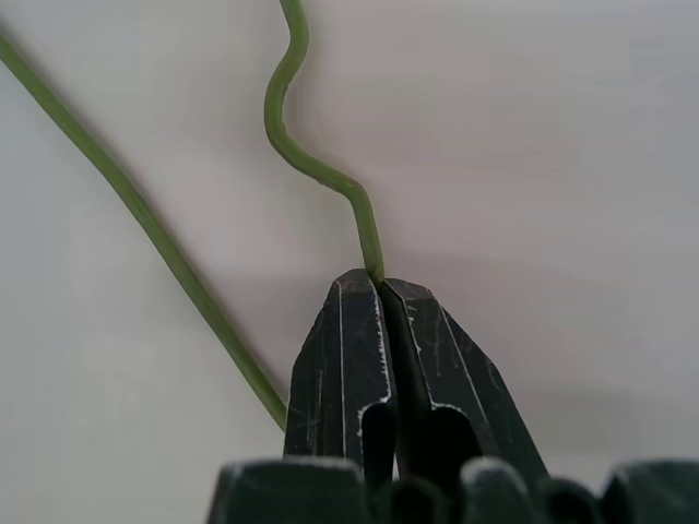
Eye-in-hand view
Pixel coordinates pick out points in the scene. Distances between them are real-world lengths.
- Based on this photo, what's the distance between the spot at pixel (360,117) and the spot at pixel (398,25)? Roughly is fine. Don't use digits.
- two centimetres
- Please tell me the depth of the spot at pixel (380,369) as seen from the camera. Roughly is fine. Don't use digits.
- six centimetres
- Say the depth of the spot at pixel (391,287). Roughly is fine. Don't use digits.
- eight centimetres
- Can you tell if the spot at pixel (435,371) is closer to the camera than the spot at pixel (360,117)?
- yes
